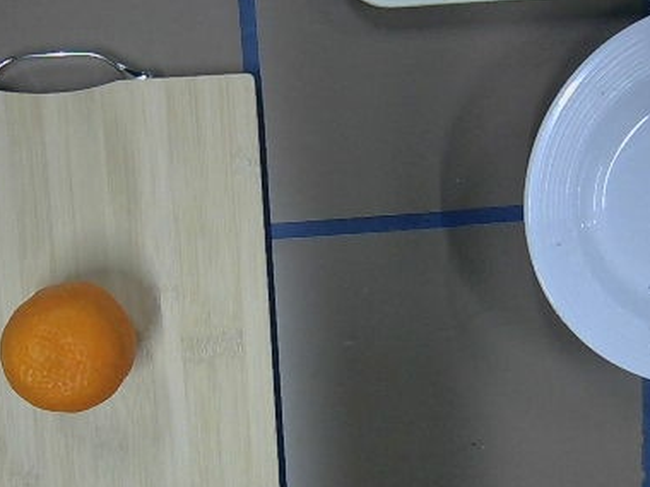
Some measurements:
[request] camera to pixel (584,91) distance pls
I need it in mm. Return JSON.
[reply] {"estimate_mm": 460}
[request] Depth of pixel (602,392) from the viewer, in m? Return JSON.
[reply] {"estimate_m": 0.508}
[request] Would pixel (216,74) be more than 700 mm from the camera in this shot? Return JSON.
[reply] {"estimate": false}
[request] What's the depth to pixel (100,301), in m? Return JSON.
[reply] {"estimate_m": 0.435}
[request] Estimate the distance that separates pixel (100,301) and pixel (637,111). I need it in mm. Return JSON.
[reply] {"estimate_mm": 329}
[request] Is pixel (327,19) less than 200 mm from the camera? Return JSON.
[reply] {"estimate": false}
